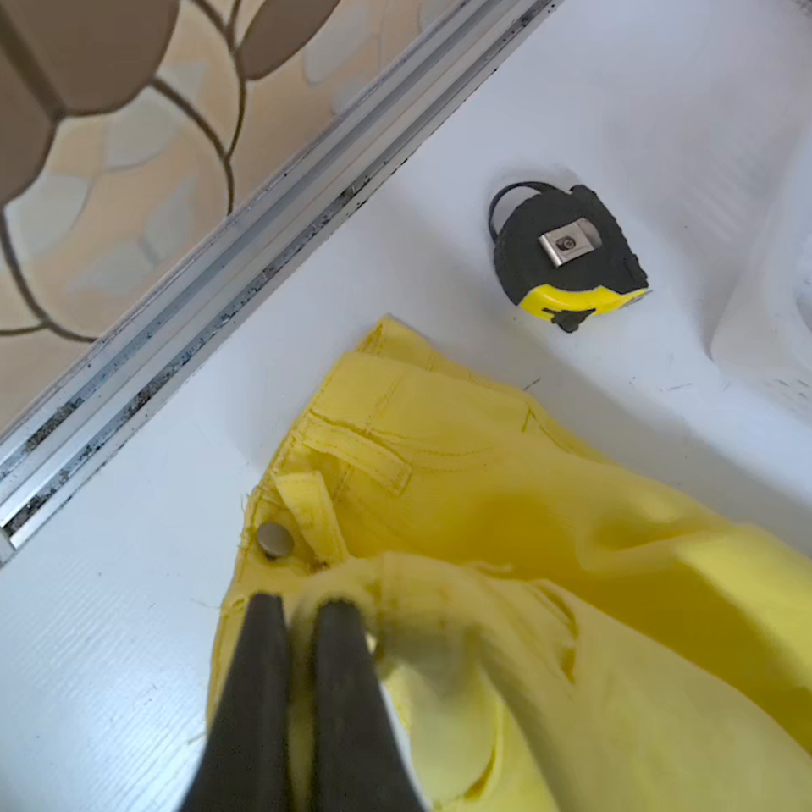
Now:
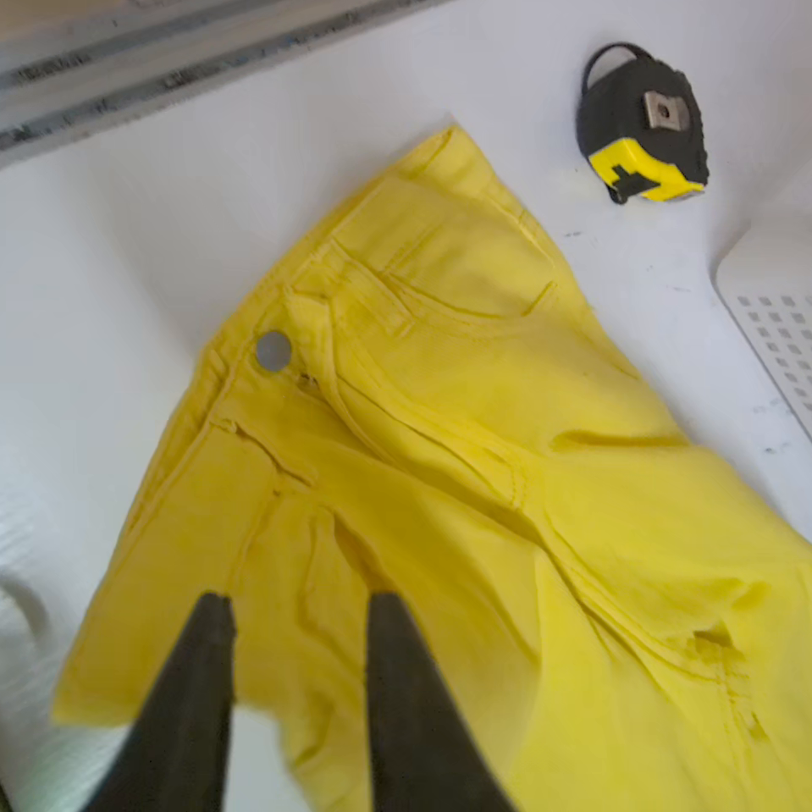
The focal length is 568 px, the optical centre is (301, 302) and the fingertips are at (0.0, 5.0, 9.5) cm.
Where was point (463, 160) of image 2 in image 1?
[402, 340]
